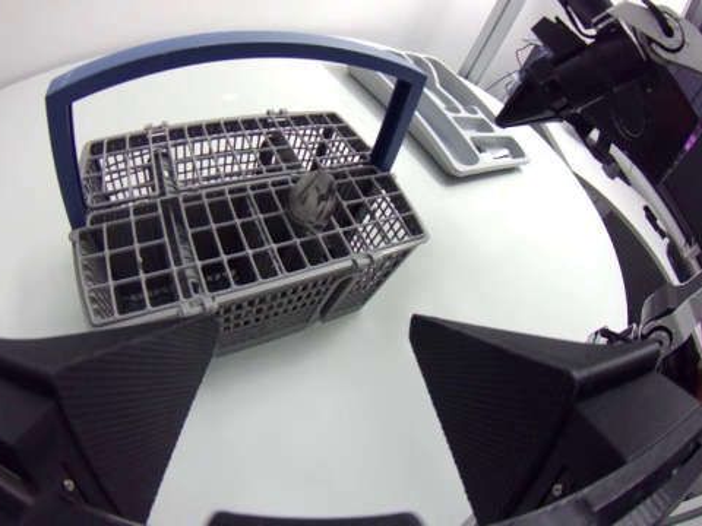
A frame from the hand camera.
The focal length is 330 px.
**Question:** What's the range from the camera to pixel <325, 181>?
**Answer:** around 18.2 cm

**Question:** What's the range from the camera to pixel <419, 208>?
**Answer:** around 42.9 cm

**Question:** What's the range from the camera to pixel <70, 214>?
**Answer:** around 12.7 cm

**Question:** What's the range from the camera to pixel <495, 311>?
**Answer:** around 37.7 cm

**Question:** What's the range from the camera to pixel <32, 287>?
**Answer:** around 20.0 cm

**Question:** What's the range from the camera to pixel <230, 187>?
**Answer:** around 18.7 cm

